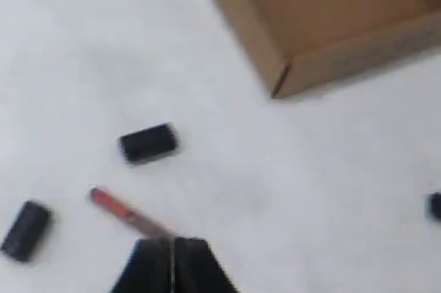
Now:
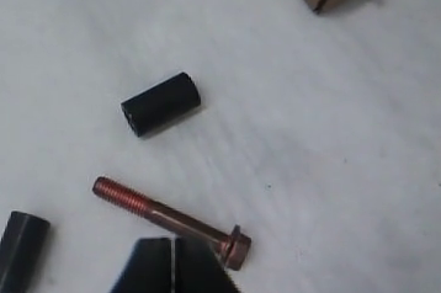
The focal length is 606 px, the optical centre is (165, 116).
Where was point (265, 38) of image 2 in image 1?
[231, 111]
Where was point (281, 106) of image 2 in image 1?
[235, 160]
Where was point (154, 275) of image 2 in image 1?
on the gripper
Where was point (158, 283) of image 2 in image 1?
on the gripper
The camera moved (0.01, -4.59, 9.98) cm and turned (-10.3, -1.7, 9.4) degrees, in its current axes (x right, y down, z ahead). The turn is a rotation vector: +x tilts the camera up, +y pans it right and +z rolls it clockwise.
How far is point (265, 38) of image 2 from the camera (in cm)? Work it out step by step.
In image 1: (231, 111)
Lens distortion: small
Without the rotation = (231, 111) rotated by (10.3, 1.7, -9.4) degrees = (240, -12)
Shift in y = -12 − 38 = -50 px
Pixels from centre = -12 − 116 = -128 px
Depth = (focal length × move down − pixels from centre × move ahead) / shift = (606 × (-4.59) − (-128) × 9.98) / (-50) = (-2781.54 − (-1277.44)) / (-50) = -1504.1 / (-50) = 30.1 cm
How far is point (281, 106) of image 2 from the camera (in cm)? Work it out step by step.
In image 1: (235, 160)
Lens distortion: small
Without the rotation = (235, 160) rotated by (10.3, 1.7, -9.4) degrees = (251, 38)
Shift in y = 38 − 106 = -68 px
Pixels from centre = 38 − 116 = -78 px
Depth = (focal length × move down − pixels from centre × move ahead) / shift = (606 × (-4.59) − (-78) × 9.98) / (-68) = (-2781.54 − (-778.44)) / (-68) = -2003.1 / (-68) = 29.5 cm
